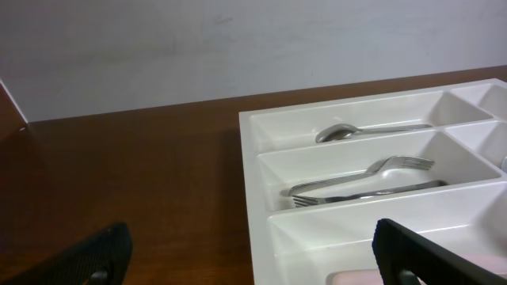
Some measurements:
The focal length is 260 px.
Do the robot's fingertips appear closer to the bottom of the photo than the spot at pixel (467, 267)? No.
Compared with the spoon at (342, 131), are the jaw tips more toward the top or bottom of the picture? Bottom.
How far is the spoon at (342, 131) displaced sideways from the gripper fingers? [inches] Right 5.7 in.
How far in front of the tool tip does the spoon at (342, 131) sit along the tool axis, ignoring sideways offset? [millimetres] Roughly 319 mm.
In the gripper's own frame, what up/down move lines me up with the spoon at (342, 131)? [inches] Down 3.8 in.
